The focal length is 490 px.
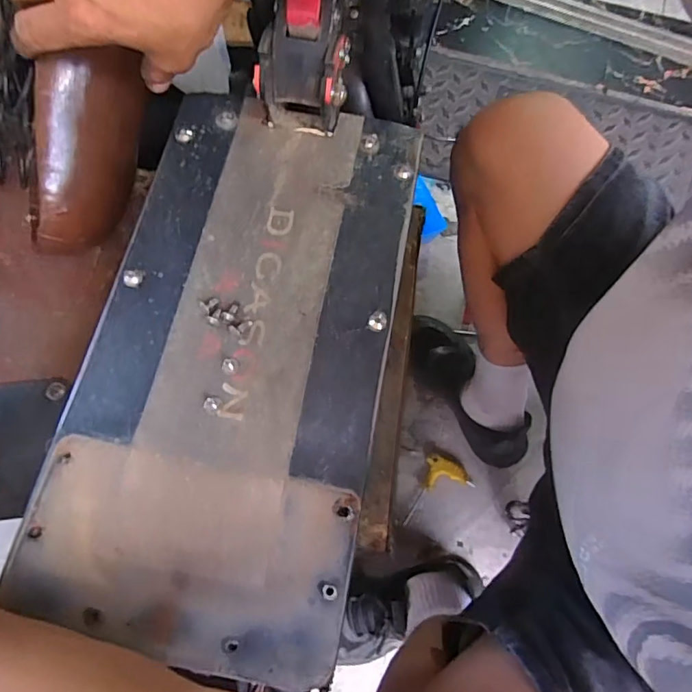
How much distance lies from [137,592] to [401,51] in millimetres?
586

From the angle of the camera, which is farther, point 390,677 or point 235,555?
point 390,677

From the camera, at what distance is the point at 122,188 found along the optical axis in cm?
44.6

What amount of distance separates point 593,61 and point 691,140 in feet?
0.843

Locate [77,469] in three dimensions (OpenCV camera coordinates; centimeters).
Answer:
(-18.4, 8.5, 33.9)

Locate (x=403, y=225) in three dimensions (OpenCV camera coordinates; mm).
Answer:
(48, -101, 413)

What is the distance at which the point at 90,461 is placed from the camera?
0.340 meters

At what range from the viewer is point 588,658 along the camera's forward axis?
34.6cm

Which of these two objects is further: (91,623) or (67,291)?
(67,291)

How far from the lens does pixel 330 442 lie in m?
0.351

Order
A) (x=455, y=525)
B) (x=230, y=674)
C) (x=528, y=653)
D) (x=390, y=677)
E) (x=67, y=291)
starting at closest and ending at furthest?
1. (x=230, y=674)
2. (x=528, y=653)
3. (x=390, y=677)
4. (x=67, y=291)
5. (x=455, y=525)

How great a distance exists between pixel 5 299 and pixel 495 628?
0.526 meters

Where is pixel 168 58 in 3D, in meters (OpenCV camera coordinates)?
(-0.122, -0.197, 0.338)

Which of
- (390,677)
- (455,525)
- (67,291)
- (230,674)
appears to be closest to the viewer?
(230,674)

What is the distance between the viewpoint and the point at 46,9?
1.041ft

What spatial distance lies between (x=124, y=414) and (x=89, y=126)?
23.0 cm

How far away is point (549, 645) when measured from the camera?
0.353 metres

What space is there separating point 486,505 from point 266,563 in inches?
21.33

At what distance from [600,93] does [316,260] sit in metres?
0.933

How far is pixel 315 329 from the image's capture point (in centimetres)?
37.9

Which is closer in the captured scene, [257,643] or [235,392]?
[257,643]

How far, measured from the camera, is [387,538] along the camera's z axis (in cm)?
42.1

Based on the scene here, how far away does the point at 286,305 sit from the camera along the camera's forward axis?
1.258ft
